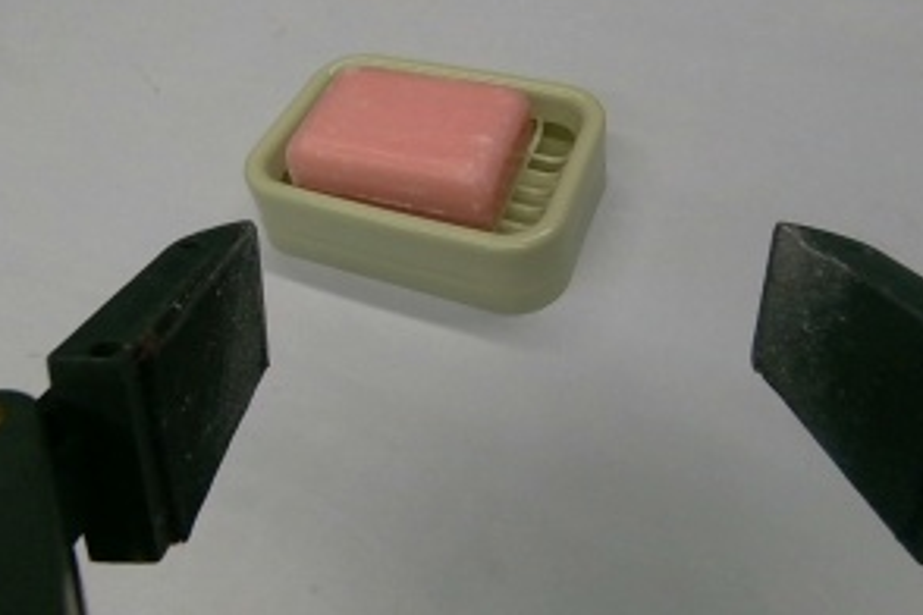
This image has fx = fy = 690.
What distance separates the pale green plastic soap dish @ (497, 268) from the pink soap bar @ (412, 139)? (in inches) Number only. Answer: 2.1
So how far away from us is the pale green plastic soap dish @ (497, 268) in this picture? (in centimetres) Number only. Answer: 21.8
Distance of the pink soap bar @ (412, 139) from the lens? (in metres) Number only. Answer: 0.231
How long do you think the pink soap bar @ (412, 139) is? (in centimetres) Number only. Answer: 7.7
